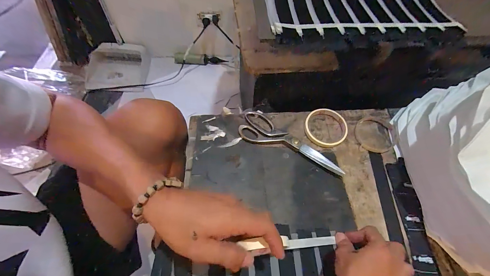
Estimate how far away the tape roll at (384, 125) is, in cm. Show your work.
Opposite edges: (354, 135), (397, 135)
True size parallel to the image plane ≈ 9.2 cm
Size in the image = 397 − 354 = 43 px
Focal length ≈ 210 px
Distance from the camera = focal length × true size ÷ size in the image = 210 × 9.2 ÷ 43 = 44.9 cm
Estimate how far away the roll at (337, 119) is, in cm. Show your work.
Opposite edges: (304, 128), (348, 128)
True size parallel to the image plane ≈ 9.4 cm
Size in the image = 348 − 304 = 44 px
Distance from the camera = focal length × true size ÷ size in the image = 210 × 9.4 ÷ 44 = 44.9 cm
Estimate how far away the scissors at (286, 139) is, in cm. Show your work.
Opposite edges: (239, 133), (345, 173)
True size parallel to the image plane ≈ 23.8 cm
Size in the image = √((345 − 239)² + (173 − 133)²) = 113 px
Distance from the camera = focal length × true size ÷ size in the image = 210 × 23.8 ÷ 113 = 44.2 cm
